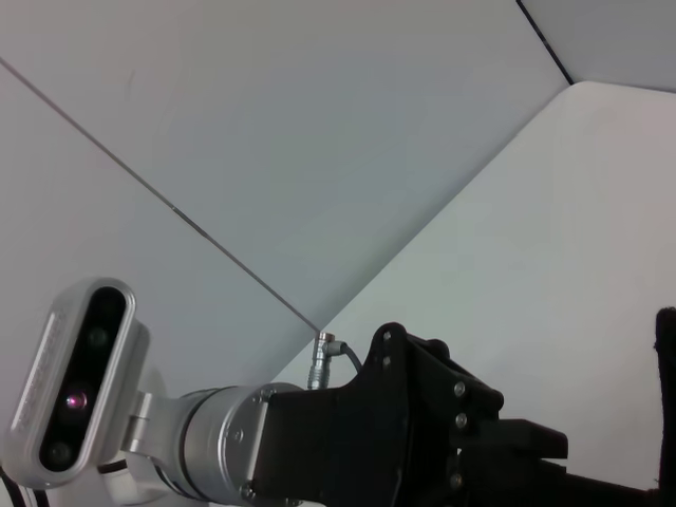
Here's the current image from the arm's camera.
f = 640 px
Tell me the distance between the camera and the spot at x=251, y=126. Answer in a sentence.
From where the picture was taken, the spot at x=251, y=126 is about 627 millimetres away.
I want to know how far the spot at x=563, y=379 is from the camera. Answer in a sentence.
From the viewpoint of this photo, the spot at x=563, y=379 is 456 millimetres away.
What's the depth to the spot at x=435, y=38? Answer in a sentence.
The image puts the spot at x=435, y=38 at a depth of 652 millimetres.
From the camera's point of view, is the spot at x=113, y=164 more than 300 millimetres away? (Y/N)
Y
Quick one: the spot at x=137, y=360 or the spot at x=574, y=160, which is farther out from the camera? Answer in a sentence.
From the camera's viewpoint, the farther of the spot at x=574, y=160 and the spot at x=137, y=360 is the spot at x=574, y=160.
